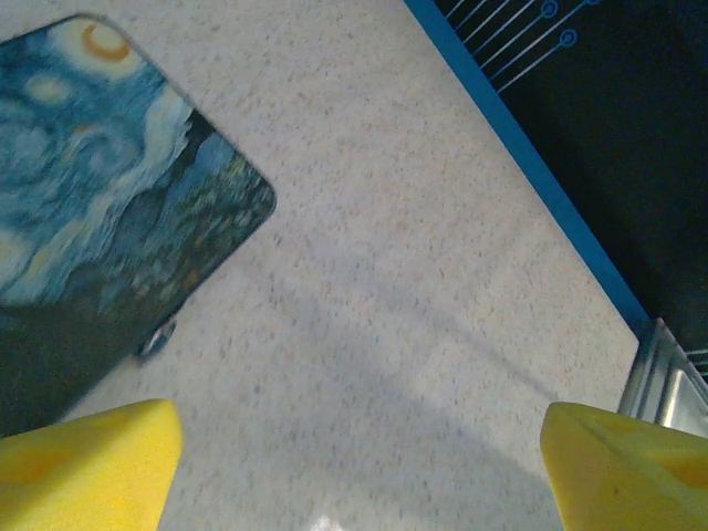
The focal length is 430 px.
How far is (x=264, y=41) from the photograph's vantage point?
0.35 meters

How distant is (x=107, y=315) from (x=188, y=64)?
218 millimetres

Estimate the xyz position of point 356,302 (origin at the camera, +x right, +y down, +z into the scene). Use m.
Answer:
(0.002, 0.028, 0.327)

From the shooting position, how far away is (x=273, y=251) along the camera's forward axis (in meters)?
0.30

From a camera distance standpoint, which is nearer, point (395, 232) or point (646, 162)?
point (395, 232)

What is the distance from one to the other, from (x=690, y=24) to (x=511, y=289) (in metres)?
0.29

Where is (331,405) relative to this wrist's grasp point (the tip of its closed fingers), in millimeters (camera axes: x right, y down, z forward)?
(-17, 61, 198)

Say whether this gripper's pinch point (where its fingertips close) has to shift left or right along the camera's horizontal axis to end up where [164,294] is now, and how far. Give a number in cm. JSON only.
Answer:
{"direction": "left", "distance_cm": 8.3}

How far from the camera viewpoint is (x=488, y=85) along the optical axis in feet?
1.74

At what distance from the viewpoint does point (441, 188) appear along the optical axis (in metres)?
0.42

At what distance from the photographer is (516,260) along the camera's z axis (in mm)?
445

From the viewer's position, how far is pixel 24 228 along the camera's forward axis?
16.5 centimetres

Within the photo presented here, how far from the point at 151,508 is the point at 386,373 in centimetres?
25.0

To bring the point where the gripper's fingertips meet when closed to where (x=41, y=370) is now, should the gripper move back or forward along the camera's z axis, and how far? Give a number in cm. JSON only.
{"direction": "forward", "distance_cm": 6.2}

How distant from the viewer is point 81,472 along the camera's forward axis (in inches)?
2.46

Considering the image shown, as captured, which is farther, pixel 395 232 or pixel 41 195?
pixel 395 232

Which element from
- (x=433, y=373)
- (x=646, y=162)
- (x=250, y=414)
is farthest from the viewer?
(x=646, y=162)

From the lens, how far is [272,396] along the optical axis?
0.27m

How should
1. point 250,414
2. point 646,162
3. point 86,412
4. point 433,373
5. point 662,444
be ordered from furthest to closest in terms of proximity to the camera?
point 646,162 → point 433,373 → point 250,414 → point 86,412 → point 662,444

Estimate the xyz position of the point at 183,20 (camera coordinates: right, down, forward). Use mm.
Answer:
(-128, -183, 319)

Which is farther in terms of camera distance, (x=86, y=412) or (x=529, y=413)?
(x=529, y=413)

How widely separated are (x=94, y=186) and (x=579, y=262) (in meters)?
0.50

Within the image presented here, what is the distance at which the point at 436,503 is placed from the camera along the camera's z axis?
12.27 inches

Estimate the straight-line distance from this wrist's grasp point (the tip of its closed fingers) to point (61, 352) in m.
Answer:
0.13

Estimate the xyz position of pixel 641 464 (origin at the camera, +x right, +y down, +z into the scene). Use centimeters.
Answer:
(4.3, 3.0, 6.4)

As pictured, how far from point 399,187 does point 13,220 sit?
0.29 metres

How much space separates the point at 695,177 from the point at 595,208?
0.11 m
